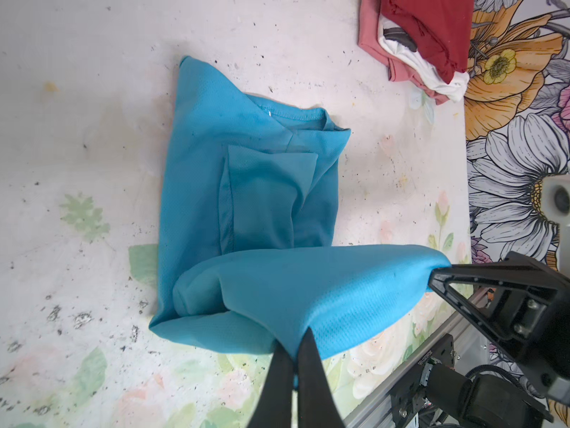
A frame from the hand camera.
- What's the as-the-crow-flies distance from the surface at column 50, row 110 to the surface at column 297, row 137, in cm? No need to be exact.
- 19 centimetres
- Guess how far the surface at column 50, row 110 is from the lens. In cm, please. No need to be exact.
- 17 centimetres
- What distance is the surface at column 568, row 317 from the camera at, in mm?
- 162 millimetres
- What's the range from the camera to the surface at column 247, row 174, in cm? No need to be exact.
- 22 centimetres
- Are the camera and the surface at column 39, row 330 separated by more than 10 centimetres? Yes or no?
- yes
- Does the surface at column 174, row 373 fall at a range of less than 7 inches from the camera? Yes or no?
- no
